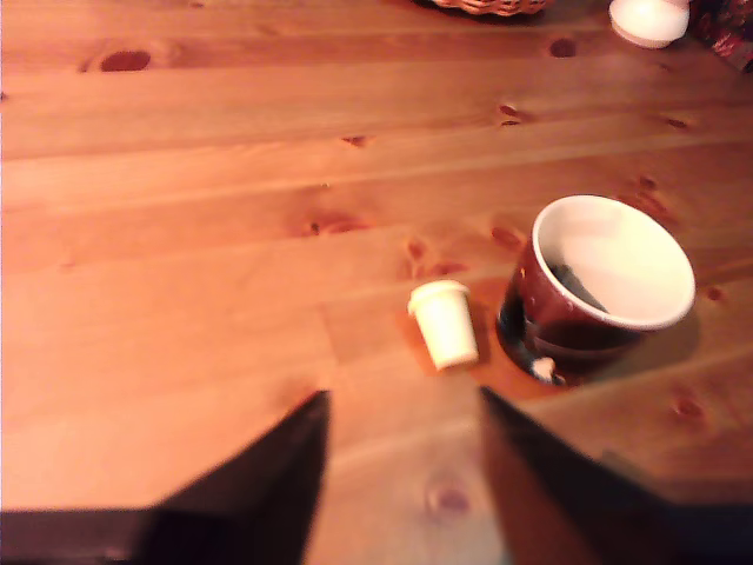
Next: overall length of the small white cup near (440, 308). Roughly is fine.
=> That's around 5 cm.
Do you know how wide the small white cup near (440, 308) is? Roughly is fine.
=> I'd say 3 cm.
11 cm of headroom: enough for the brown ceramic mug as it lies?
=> Yes
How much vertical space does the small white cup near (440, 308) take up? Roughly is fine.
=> It stands 4 cm high.
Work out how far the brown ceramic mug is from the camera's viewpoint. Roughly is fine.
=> The depth is 32 cm.
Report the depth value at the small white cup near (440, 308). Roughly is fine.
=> Roughly 29 cm from the viewpoint.
